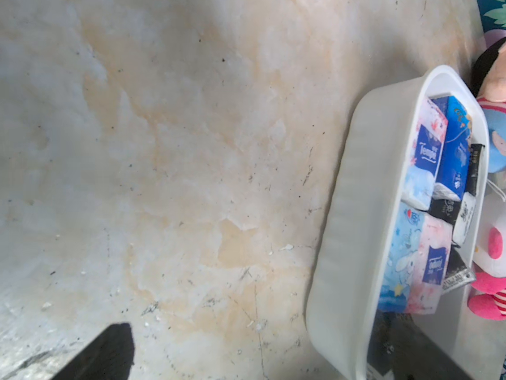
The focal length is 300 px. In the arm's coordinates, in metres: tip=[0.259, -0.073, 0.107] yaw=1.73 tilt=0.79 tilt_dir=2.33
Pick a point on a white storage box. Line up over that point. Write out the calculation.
White storage box: at (366, 197)
Going straight down, the gripper lands at: (160, 257)
Offset right in the image ≈ 0.130 m
Offset up in the image ≈ 0.025 m
Image right, in the arm's axes = (cos(yaw), sin(yaw)) = (cos(1.73), sin(1.73)) = (-0.159, 0.987)
Image up, in the arm's axes = (-sin(yaw), cos(yaw)) = (-0.987, -0.159)
Move = offset right × image right + offset up × image up = 0.130 × (-0.159, 0.987) + 0.025 × (-0.987, -0.159) = (-0.045, 0.124) m
Goal = tip + move = (0.259, -0.073) + (-0.045, 0.124) = (0.214, 0.051) m
Distance to move = √((-0.045)² + 0.124²) = 0.132 m
Already lined up (within 0.02 m)? 0.132 ≥ 0.02, so no
